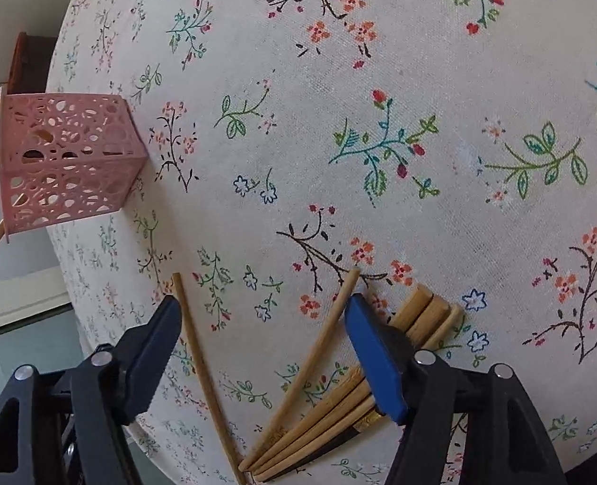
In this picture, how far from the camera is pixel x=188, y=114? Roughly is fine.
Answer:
141 mm
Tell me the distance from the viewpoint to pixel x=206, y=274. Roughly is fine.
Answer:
163 mm
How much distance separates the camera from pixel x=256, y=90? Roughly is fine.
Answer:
118 mm
